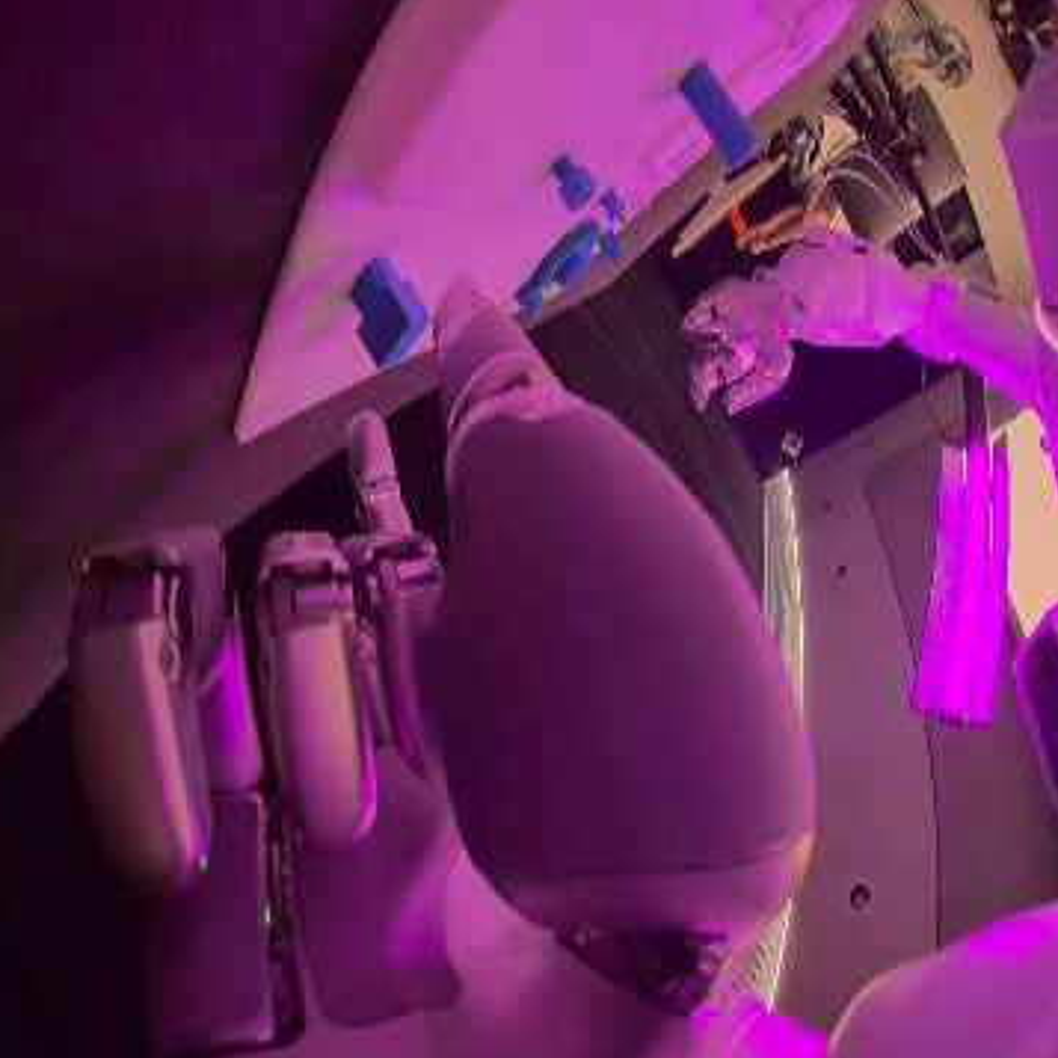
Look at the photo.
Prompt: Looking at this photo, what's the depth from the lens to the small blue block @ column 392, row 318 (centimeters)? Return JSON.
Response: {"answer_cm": 11.9}

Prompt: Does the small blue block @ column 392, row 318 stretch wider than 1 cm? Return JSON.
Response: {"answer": true}

